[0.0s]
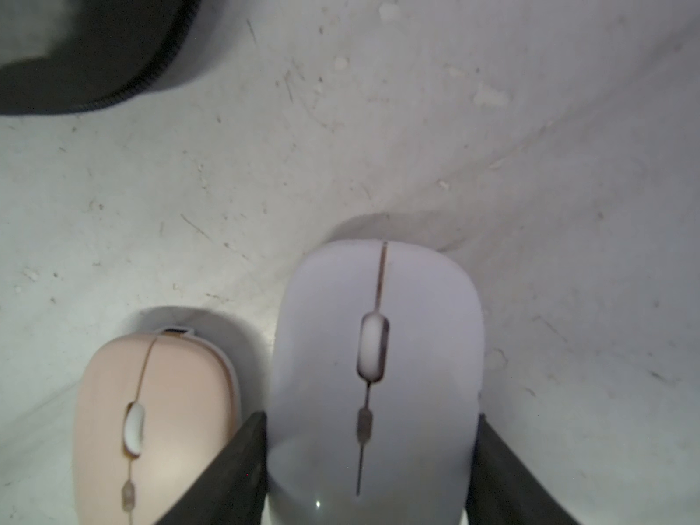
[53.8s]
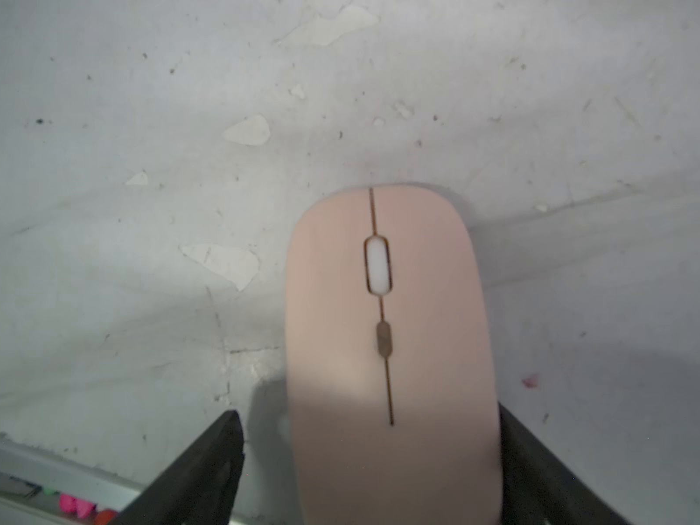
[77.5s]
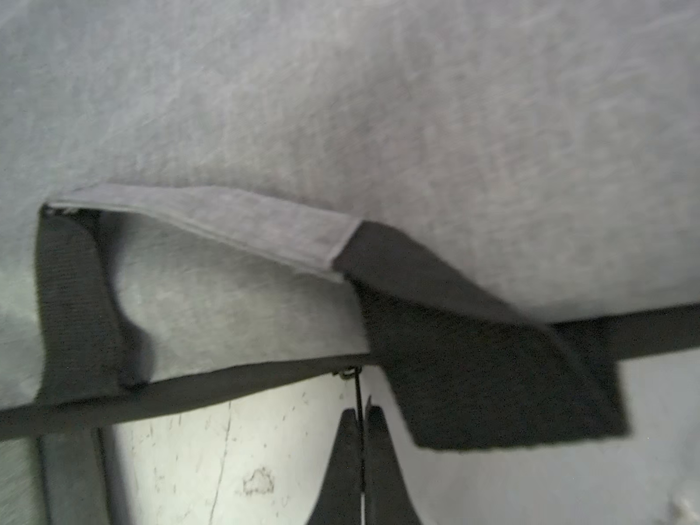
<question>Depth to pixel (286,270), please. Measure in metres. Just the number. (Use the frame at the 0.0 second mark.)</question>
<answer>0.098</answer>
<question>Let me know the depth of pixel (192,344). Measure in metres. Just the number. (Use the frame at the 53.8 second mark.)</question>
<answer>0.110</answer>
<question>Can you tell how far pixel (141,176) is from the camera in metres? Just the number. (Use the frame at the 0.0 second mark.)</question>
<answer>0.103</answer>
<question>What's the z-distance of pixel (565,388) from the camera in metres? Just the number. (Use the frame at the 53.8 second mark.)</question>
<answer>0.094</answer>
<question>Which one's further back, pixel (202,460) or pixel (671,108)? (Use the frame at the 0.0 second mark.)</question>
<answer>pixel (202,460)</answer>
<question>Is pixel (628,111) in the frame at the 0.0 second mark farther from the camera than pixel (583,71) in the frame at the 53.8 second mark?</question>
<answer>No</answer>
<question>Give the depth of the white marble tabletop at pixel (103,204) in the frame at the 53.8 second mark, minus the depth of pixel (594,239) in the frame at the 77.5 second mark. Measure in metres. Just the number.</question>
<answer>0.056</answer>
